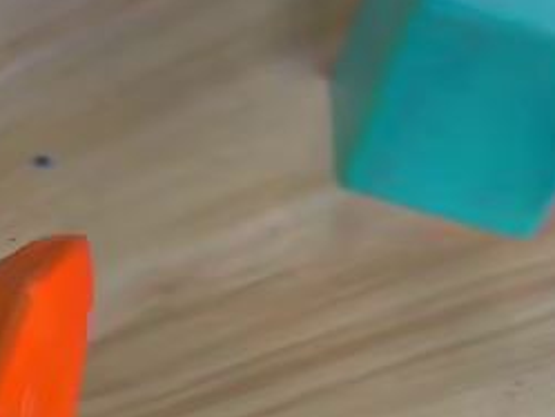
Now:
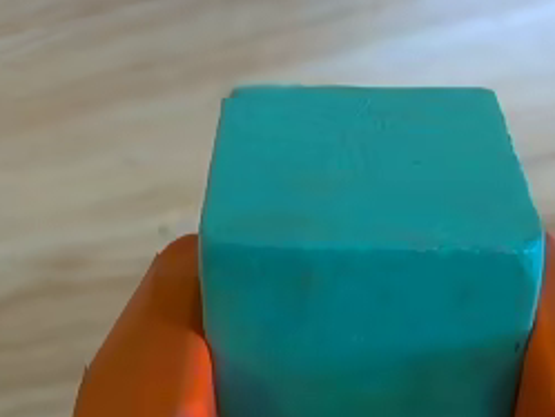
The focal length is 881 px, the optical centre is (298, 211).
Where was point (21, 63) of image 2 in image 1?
[76, 71]
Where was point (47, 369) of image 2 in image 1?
[171, 402]
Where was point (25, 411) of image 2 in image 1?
out of view
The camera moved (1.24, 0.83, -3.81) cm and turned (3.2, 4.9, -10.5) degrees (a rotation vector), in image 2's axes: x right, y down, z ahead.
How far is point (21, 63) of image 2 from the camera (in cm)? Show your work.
In image 1: (76, 71)
Lens distortion: small
Corrected for the turn = (76, 71) rotated by (-3.2, -4.9, 10.5) degrees = (22, 72)
Disparity in y = 72 - 63 = 9 px, too small to triangulate
Estimated depth ≈ 22.7 cm
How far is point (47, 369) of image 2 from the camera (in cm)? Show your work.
In image 1: (171, 402)
Lens distortion: small
Corrected for the turn = (171, 402) rotated by (-3.2, -4.9, 10.5) degrees = (53, 424)
Disparity in y = 424 - 369 = 55 px
Pixels from centre = 424 - 211 = 213 px
Depth = (focal length × move down - pixels from centre × move ahead) / disparity = (881 × 0.83 - 213 × (-3.81)) / 55 = (731.23 - (-811.53)) / 55 = 1542.76 / 55 = 28.1 cm
